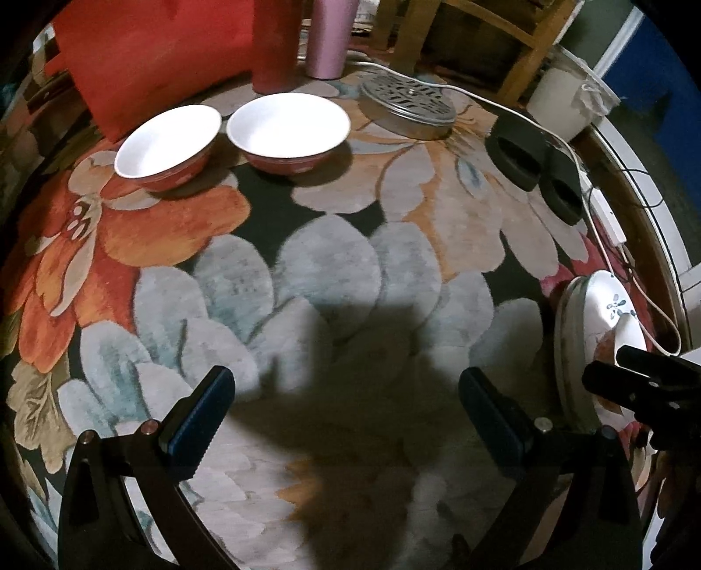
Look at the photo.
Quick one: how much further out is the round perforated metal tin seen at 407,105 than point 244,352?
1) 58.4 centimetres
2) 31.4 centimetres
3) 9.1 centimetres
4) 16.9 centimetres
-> 3) 9.1 centimetres
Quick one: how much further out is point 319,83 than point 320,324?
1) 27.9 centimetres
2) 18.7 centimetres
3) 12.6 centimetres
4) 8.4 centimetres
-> 3) 12.6 centimetres
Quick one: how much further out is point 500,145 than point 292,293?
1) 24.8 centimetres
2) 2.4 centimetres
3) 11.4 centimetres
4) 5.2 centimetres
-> 3) 11.4 centimetres
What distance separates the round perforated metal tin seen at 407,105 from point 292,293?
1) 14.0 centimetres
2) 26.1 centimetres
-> 2) 26.1 centimetres
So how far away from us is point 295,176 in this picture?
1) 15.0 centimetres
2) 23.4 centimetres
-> 2) 23.4 centimetres
